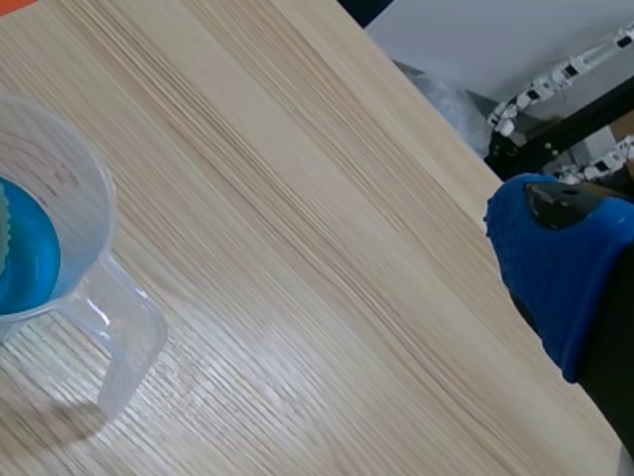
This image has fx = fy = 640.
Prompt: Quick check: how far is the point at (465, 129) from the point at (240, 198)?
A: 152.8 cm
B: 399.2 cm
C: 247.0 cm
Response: A

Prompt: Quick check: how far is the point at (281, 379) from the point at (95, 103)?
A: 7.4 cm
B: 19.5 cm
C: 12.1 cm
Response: B

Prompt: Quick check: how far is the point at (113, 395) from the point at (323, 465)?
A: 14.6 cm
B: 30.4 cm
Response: A

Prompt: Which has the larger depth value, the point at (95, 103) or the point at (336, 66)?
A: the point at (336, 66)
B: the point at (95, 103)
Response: A

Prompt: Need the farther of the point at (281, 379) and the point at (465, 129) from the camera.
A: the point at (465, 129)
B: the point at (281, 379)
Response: A

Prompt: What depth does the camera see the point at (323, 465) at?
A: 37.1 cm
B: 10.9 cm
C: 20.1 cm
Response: A

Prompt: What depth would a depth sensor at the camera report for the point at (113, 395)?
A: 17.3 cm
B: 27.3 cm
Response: B

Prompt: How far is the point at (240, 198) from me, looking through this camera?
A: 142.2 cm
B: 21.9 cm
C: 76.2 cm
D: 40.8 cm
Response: D

